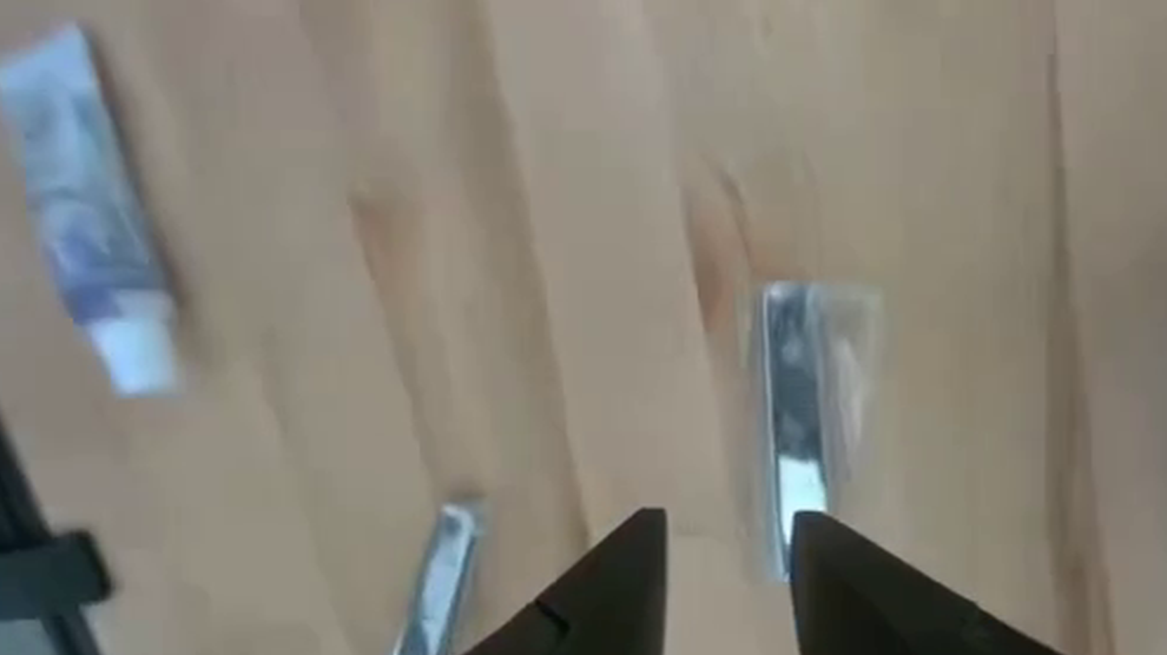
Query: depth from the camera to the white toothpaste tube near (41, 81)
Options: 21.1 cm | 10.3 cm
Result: 21.1 cm
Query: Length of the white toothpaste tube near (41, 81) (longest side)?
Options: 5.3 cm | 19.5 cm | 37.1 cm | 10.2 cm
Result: 10.2 cm
